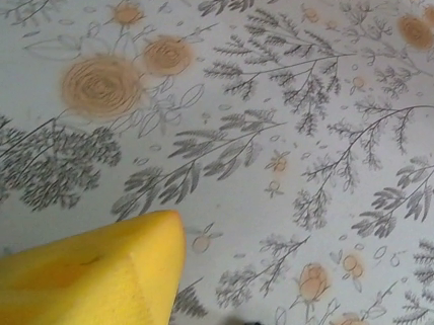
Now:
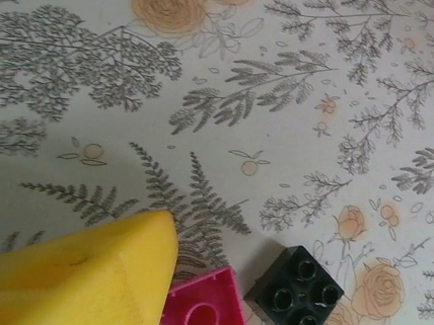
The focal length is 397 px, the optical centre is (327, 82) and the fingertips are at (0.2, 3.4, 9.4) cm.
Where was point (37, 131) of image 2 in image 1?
out of view
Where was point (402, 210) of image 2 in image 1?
[365, 258]
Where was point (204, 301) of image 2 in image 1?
out of view
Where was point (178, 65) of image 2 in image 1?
[117, 149]
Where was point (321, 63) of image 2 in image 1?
[268, 119]
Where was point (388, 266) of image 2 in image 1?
[356, 321]
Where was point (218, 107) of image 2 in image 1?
[163, 186]
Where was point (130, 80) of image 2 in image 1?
[65, 175]
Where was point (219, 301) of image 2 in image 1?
out of view
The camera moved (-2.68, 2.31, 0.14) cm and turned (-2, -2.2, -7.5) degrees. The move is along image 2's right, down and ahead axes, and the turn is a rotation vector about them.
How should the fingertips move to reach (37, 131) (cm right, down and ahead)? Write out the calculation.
Same point in image 1: out of view, so can't triangulate
Depth ≈ 17.2 cm
Right of the camera ≈ -12.8 cm
Down from the camera ≈ 2.1 cm
From the fingertips = (right, down, depth) - fingertips = (-12.8, 2.1, 17.2) - (0.2, 3.4, 9.4) = (-13.0, -1.3, 7.8) cm
Between the fingers? no
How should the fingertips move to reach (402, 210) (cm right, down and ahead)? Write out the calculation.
Same point in image 1: (365, 258)
Lens distortion: small
With the camera's turn undone = (365, 258) rotated by (2, 2.2, 7.5) degrees = (358, 247)
Shift in x = 358 - 402 = -44 px
Pixels from centre = 358 - 327 = 31 px
Depth = (focal length × move right - pixels from centre × move ahead) / shift = (397 × (-2.68) - 31 × 0.14) / (-44) = (-1063.96 - 4.34) / (-44) = -1068.3 / (-44) = 24.3 cm
Right of the camera = (x - centre x) × depth / focal length = (402 - 327) × 24.3 / 397 = 4.6 cm
Down from the camera = (y - centre y) × depth / focal length = (210 - 82) × 24.3 / 397 = 7.8 cm
From the fingertips = (right, down, depth) - fingertips = (4.6, 7.8, 24.3) - (0.2, 3.4, 9.4) = (4.4, 4.4, 14.9) cm
Between the fingers? no
